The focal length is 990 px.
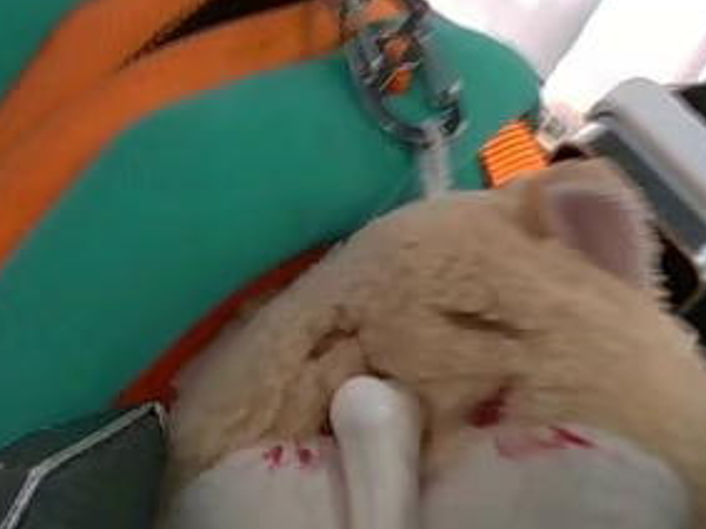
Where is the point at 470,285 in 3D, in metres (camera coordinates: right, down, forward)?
(0.012, 0.002, 0.101)

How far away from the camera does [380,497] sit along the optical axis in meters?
0.09

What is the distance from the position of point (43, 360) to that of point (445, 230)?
0.04m

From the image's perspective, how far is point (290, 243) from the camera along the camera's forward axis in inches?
4.54

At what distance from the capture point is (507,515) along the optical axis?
8.8cm

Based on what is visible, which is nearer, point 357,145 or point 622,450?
point 622,450

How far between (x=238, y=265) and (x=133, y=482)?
0.103 ft

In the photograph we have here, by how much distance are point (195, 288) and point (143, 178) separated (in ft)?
0.04

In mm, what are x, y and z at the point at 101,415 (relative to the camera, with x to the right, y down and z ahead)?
(-22, 14, 89)

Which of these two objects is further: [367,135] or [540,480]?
[367,135]

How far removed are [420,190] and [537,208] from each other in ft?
0.08

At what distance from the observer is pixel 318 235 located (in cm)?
11.8

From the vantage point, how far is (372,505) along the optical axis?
3.63 inches

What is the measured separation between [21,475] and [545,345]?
1.94 inches

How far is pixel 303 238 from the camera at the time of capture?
11.6 cm

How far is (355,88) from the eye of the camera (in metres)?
0.13

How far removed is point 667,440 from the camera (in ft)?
0.29

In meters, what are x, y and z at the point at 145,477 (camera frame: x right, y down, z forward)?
(-0.020, 0.020, 0.093)

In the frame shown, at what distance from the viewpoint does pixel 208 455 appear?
101 mm

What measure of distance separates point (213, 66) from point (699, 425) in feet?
0.22

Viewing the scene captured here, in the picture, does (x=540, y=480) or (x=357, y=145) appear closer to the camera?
(x=540, y=480)
